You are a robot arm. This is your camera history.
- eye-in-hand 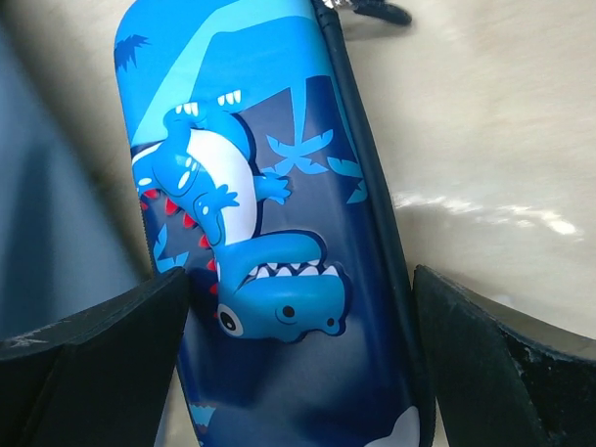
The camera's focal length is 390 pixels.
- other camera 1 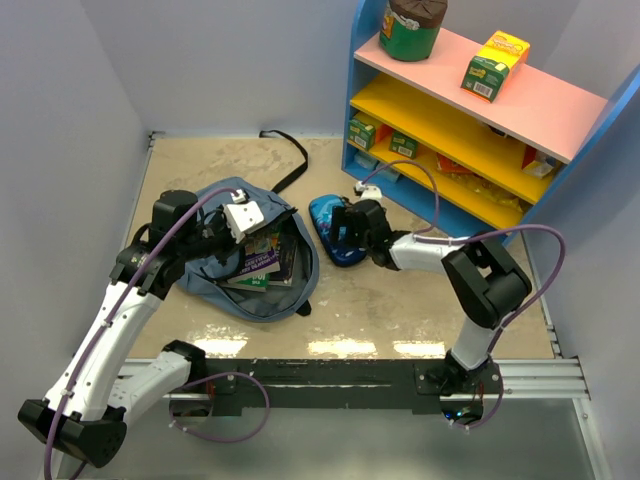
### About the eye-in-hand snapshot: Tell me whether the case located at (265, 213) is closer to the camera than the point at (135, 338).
No

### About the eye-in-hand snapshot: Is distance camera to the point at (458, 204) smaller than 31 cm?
Yes

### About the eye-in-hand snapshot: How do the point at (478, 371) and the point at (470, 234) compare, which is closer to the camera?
The point at (478, 371)

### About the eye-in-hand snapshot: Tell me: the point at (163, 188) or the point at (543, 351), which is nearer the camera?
The point at (543, 351)

